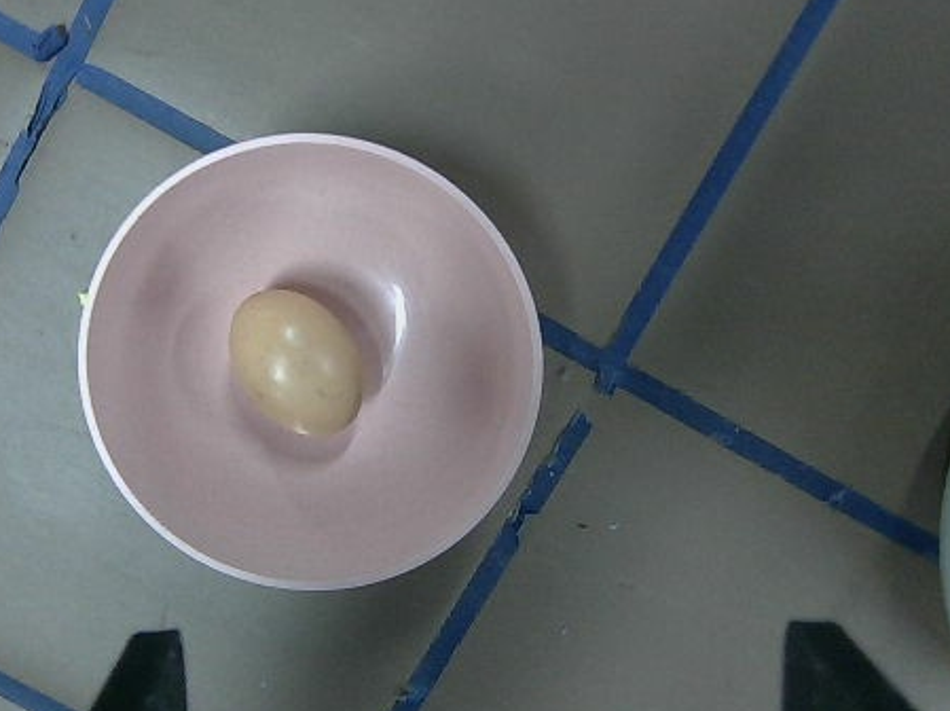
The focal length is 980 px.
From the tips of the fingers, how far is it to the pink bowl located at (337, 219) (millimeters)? About 225 mm.
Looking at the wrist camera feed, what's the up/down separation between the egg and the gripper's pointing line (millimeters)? 17 mm up.
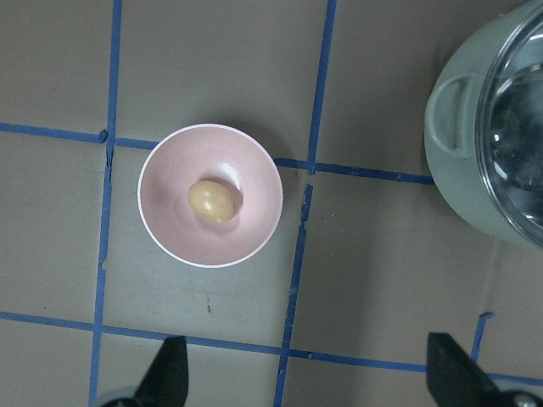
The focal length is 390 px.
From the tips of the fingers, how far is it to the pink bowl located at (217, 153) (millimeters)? About 322 mm.
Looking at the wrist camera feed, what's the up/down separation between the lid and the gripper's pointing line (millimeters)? 118 mm up.
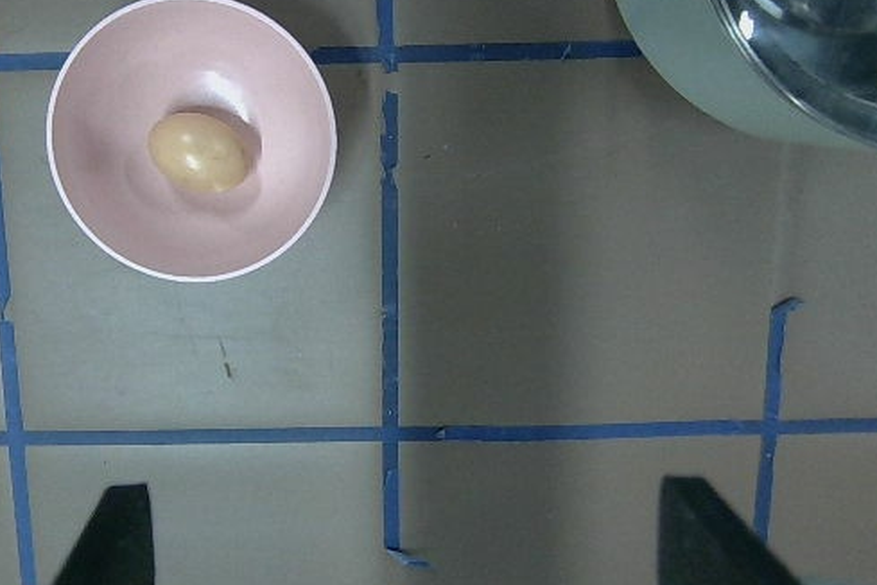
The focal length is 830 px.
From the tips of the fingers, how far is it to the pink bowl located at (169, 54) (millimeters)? About 358 mm.
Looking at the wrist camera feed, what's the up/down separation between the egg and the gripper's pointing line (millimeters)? 54 mm up.
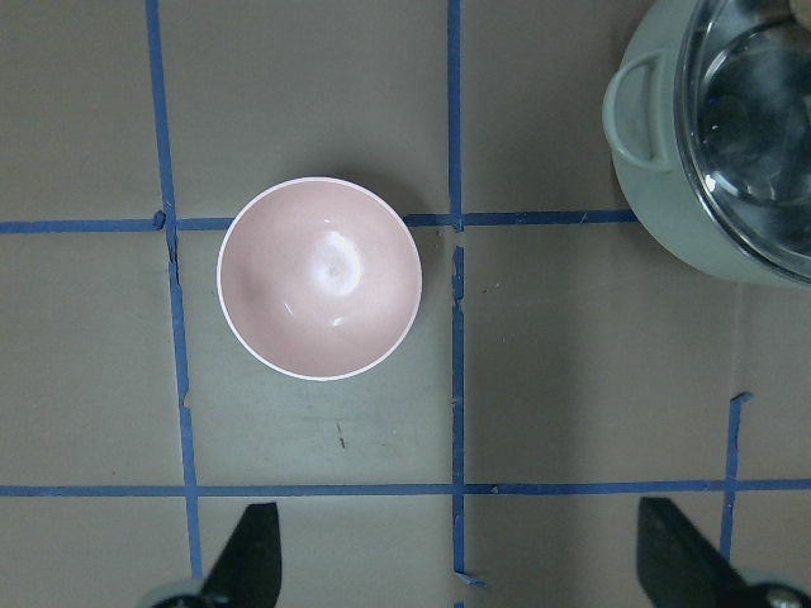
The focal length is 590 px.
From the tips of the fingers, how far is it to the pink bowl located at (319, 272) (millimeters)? About 348 mm.
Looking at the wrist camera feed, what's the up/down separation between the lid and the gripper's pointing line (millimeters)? 202 mm up.
